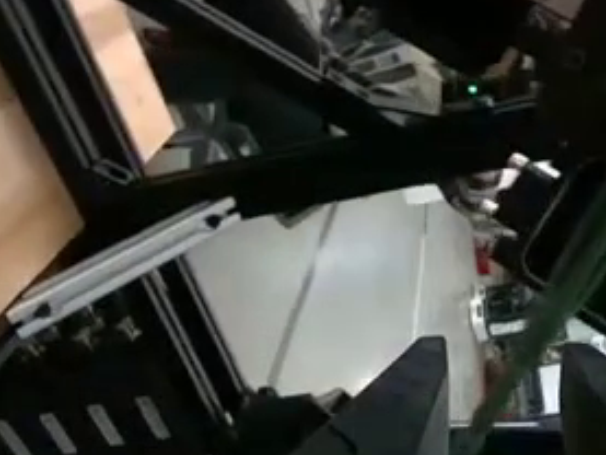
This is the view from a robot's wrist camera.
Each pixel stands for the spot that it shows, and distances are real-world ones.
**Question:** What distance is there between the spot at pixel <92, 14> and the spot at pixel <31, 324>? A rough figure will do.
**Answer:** ~27 cm

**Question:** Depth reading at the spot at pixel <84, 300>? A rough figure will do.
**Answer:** ~48 cm

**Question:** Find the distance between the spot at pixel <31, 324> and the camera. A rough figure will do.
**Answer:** ~47 cm

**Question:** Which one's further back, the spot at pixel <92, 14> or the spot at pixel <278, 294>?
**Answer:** the spot at pixel <278, 294>

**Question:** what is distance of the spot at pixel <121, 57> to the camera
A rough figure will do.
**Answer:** ~63 cm

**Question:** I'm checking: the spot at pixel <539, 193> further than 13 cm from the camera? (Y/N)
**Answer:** Y

